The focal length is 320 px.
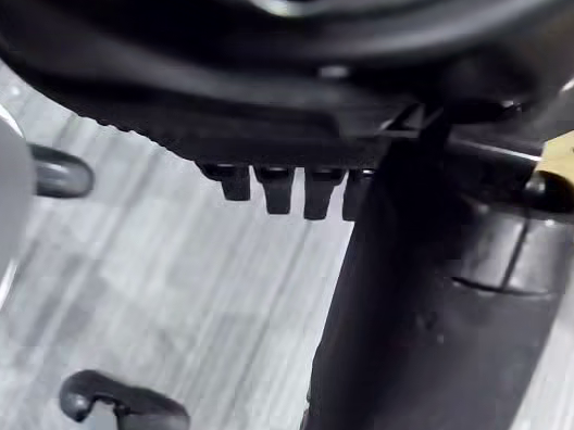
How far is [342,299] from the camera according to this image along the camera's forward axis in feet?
0.248

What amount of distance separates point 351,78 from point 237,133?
2.7 cm

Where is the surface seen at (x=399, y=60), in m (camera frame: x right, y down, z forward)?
(0.016, -0.021, 0.045)

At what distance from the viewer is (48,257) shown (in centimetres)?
54.0

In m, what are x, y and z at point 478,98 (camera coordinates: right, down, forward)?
(0.030, -0.019, 0.051)

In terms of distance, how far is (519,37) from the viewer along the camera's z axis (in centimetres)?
4.2

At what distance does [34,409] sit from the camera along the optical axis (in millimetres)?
515

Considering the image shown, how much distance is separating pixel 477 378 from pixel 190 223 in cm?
57.5

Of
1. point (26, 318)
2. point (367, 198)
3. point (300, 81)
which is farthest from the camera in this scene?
point (26, 318)

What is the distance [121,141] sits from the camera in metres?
0.578

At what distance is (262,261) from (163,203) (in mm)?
198

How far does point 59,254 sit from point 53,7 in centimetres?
60.3

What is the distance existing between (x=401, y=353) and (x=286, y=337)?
0.597 m

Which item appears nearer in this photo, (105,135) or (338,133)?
(338,133)

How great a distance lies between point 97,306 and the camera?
548 mm

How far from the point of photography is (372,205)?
68 mm

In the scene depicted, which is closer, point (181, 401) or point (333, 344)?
point (333, 344)

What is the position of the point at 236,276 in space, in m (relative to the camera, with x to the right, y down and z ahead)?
(-0.093, 0.115, 0.604)

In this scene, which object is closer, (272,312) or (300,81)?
(300,81)

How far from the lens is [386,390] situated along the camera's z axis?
63 mm

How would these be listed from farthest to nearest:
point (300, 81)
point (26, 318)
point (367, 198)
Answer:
1. point (26, 318)
2. point (367, 198)
3. point (300, 81)

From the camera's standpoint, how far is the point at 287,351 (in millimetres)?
616
